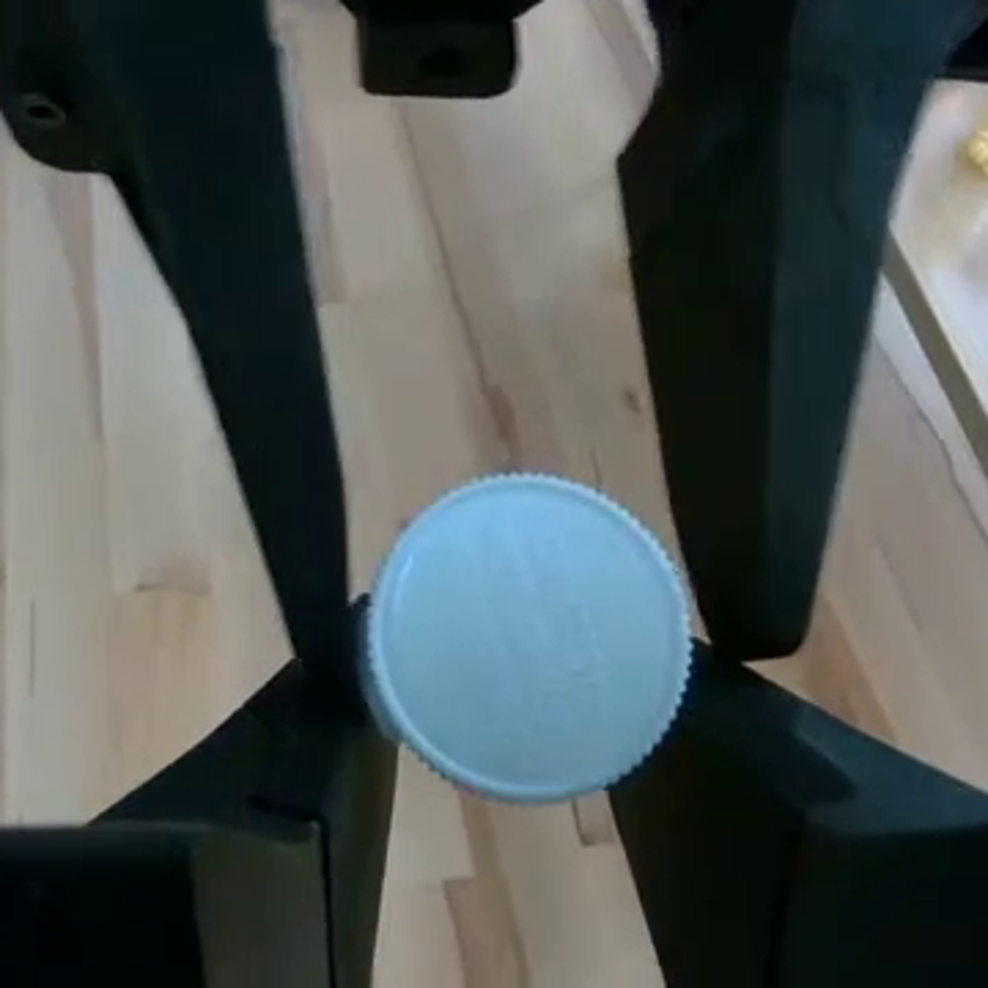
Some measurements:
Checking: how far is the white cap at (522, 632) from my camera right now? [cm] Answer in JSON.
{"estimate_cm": 6.9}
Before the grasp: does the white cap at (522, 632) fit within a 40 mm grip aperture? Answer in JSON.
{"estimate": true}
